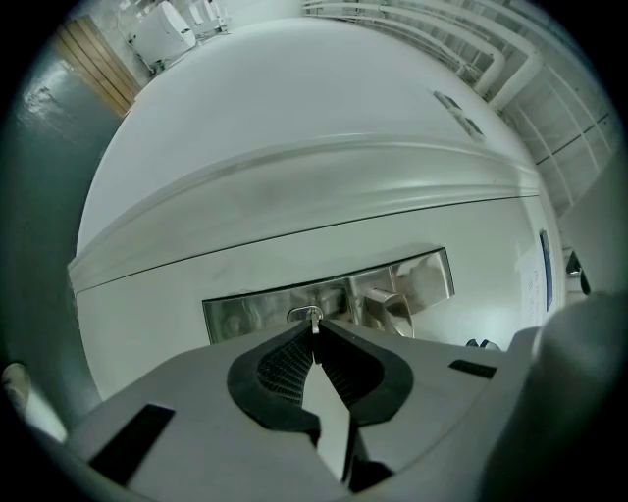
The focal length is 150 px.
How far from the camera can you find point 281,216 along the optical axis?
0.533ft

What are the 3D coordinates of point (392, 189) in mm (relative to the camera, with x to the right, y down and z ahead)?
(102, -76, 169)

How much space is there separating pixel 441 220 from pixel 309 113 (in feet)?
0.855

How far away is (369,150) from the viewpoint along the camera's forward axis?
0.526ft

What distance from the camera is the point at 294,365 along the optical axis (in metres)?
0.082

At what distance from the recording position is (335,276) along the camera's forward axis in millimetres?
153

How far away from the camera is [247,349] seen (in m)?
0.064

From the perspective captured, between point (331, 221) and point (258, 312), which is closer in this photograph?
point (258, 312)

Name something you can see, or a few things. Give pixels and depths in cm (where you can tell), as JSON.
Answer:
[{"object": "small metal key", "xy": [314, 318]}, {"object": "lever handle", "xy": [385, 297], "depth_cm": 10.8}, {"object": "steel lock plate", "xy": [246, 316], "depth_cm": 14.4}]

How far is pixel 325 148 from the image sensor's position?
159 millimetres

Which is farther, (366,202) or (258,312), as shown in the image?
(366,202)

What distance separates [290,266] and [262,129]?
0.660 feet

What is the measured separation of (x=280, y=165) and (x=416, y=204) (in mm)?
183

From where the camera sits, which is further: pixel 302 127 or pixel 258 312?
pixel 302 127

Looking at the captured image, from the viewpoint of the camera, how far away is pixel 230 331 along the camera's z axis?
142mm

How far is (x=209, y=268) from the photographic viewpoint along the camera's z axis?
0.155 metres

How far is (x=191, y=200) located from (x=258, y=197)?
9.4 cm

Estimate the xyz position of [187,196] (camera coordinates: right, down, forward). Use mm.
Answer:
(-164, -70, 155)
